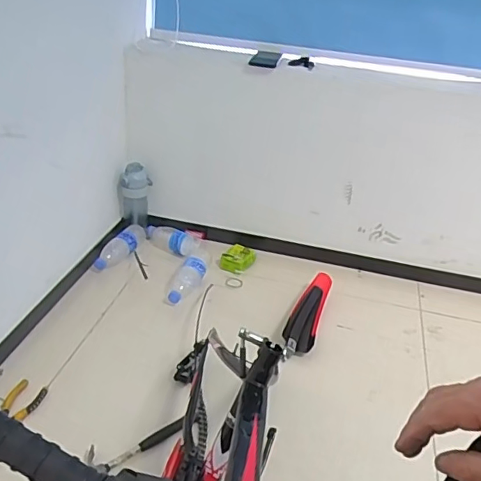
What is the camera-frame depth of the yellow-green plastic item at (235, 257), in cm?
149.5
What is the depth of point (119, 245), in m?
1.429
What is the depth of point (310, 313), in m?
1.288
